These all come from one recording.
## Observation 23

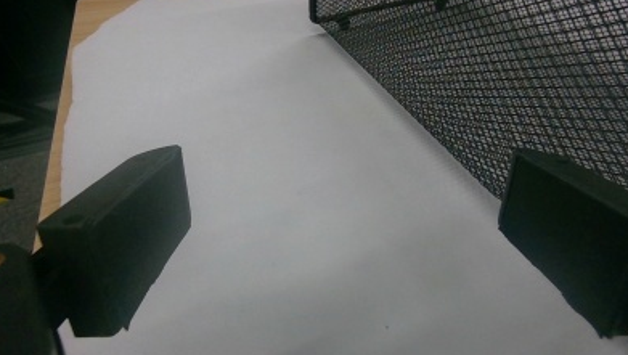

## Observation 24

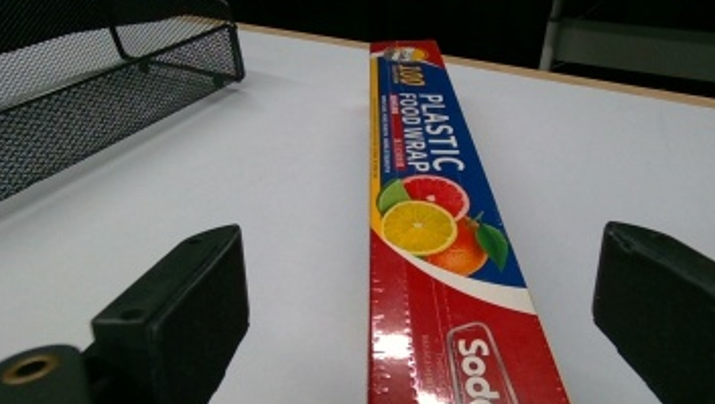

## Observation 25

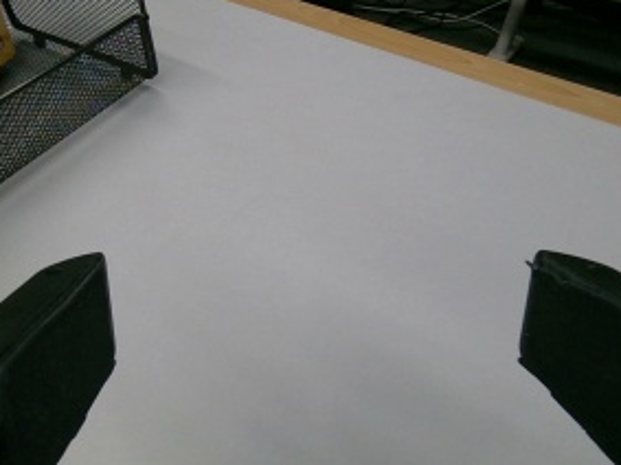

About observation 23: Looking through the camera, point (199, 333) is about 13.6 cm away.
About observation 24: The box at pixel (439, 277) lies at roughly 14.5 cm from the camera.
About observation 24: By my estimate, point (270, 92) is 42.2 cm from the camera.
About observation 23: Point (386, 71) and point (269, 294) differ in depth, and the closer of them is point (269, 294).
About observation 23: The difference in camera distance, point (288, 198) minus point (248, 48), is -10.9 cm.
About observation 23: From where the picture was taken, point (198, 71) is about 26.5 cm away.
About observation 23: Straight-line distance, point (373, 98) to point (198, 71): 13.4 cm.
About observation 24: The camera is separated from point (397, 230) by 16.5 cm.
